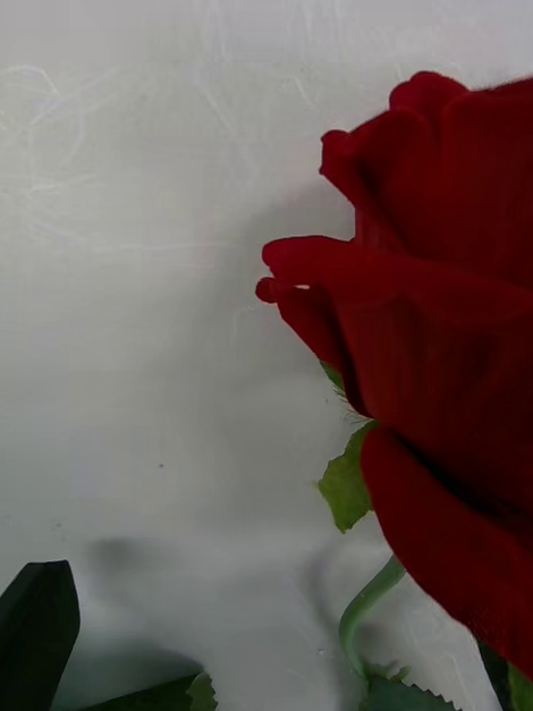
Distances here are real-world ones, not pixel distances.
[INFO] range the spot at <126, 58> to the spot at <186, 496>: 9.7 cm
[INFO] sensor-to-spot at <59, 533> distance: 11.2 cm
[INFO] measured depth of the spot at <434, 658>: 12.6 cm
[INFO] the spot at <126, 58> observed depth: 8.7 cm
[INFO] point-to-point distance the spot at <434, 658>–the spot at <59, 533>: 10.9 cm
[INFO] measured depth of the spot at <137, 560>: 11.4 cm
[INFO] distance camera to the spot at <186, 496>: 11.1 cm
